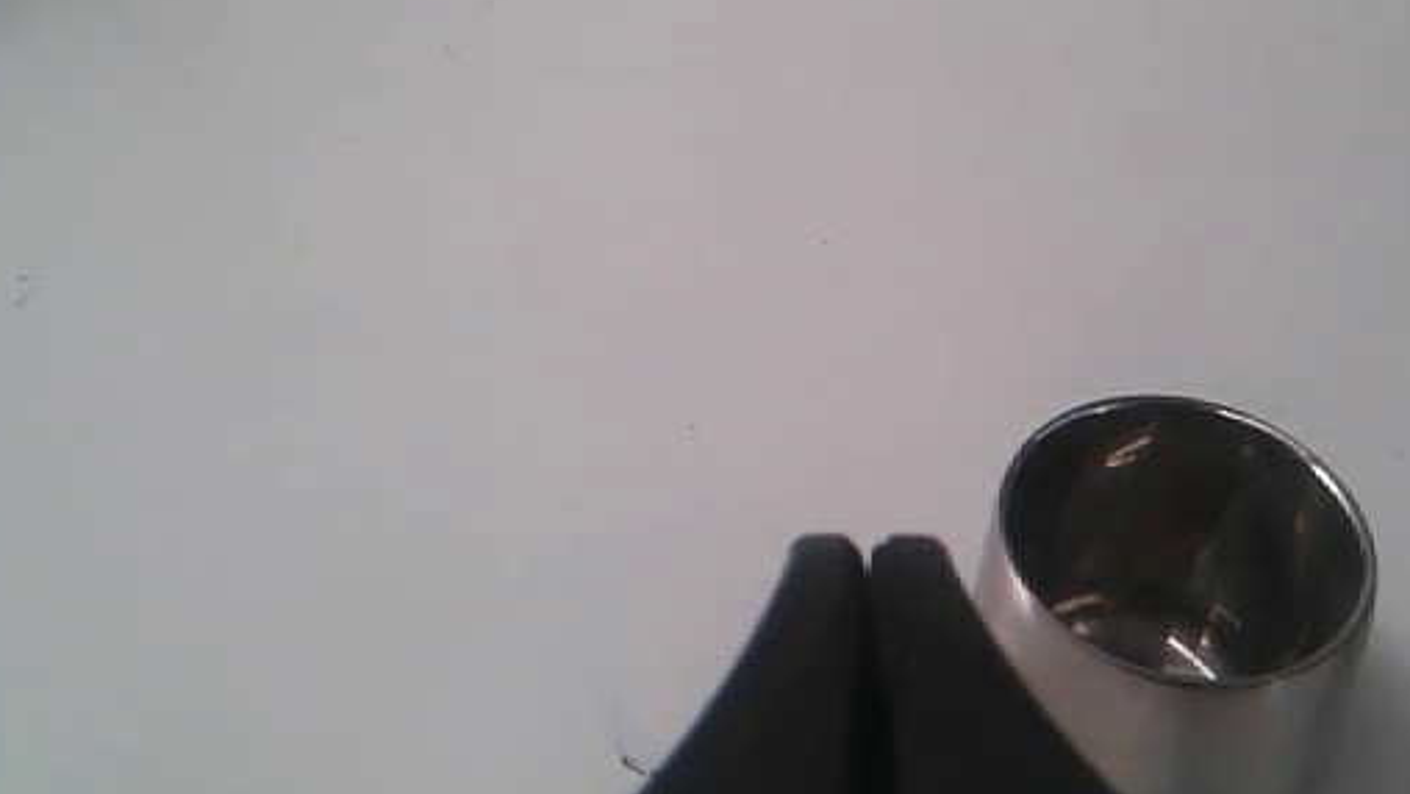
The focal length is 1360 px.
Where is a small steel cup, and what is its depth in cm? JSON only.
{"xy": [1172, 584], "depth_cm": 29.1}
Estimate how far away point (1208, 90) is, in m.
0.51
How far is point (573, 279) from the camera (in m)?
0.41
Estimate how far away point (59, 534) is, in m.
0.33
